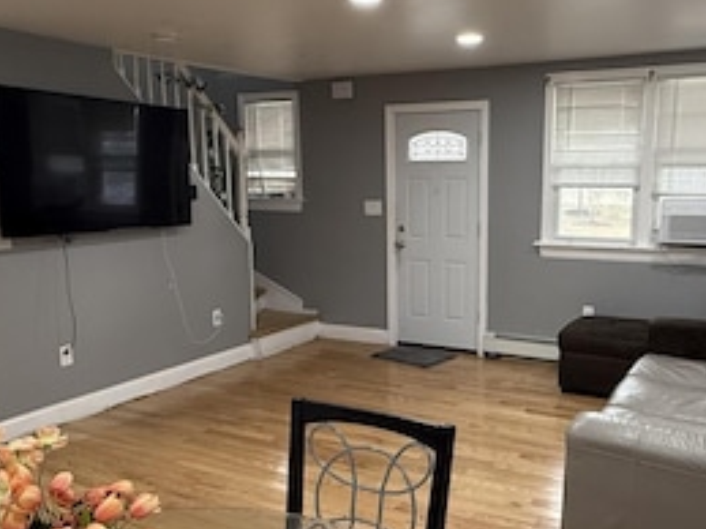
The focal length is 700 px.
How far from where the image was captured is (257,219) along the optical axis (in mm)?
6939

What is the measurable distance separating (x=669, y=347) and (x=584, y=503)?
6.63ft

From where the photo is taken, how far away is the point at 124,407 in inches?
190

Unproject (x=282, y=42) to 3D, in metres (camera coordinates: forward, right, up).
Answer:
(4.69, -0.41, 1.40)

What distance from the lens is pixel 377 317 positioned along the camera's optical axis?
6351 mm

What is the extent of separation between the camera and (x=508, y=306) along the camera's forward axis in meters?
5.68

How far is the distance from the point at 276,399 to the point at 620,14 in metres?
3.19

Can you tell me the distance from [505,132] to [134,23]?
2792mm

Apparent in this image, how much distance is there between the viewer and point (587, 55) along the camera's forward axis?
5034mm

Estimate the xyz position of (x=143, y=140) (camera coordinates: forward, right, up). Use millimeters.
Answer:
(4815, -1317, 779)

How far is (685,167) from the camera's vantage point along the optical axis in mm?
4893

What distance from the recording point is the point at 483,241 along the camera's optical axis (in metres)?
5.72

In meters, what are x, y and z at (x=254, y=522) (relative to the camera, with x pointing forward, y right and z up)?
(1.97, -0.26, -0.73)

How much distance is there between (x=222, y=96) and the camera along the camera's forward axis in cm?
737

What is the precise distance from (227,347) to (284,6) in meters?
2.91

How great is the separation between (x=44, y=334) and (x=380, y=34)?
2743 millimetres

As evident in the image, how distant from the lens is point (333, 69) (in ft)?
19.1

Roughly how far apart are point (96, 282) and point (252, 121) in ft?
9.31
